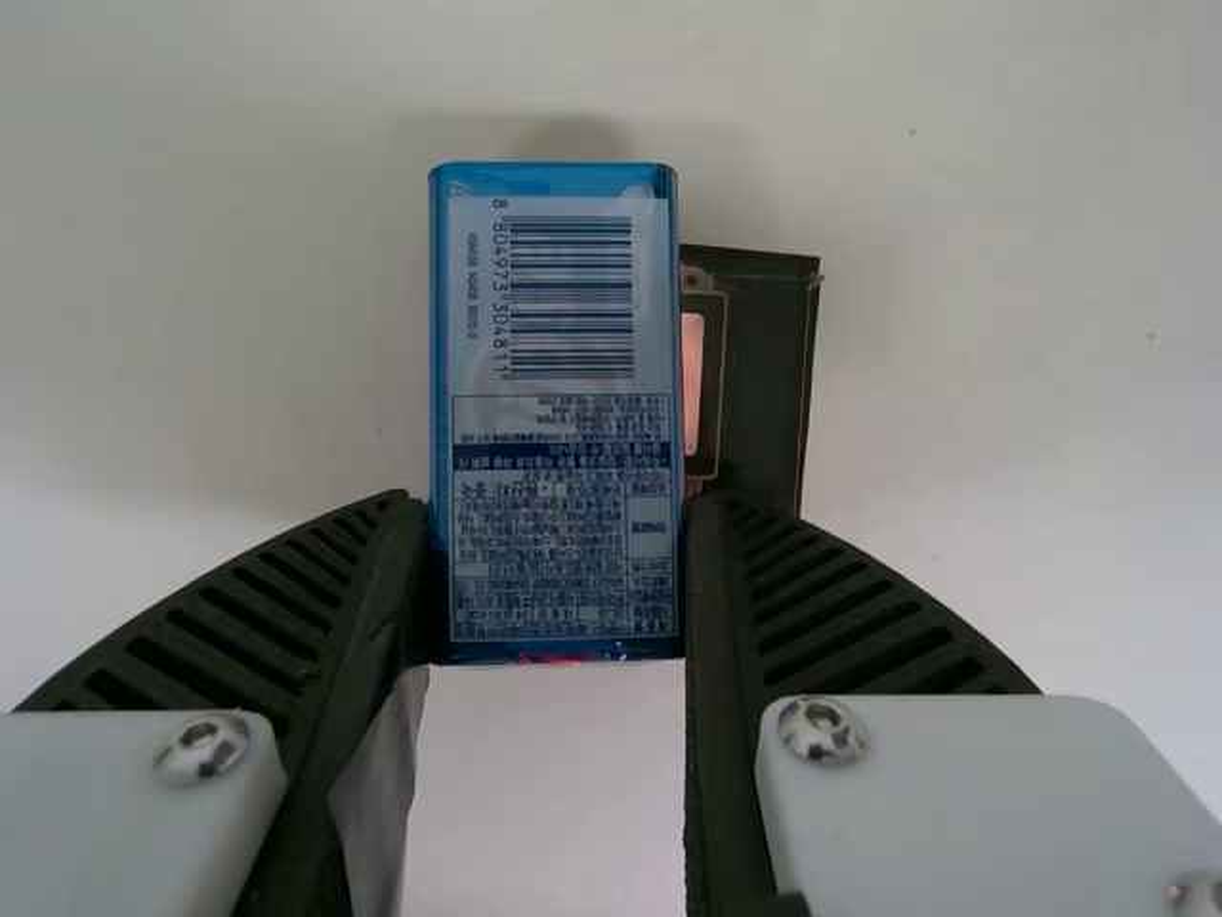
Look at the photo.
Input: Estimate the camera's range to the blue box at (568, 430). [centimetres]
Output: The blue box at (568, 430) sits about 11.6 cm away.
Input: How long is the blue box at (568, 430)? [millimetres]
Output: Looks like 77 mm.
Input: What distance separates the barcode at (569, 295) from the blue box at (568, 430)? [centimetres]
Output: Straight line: 2.1 cm.
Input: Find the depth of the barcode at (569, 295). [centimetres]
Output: Roughly 11.5 cm.
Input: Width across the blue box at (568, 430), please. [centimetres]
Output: Around 3.9 cm, I'd say.
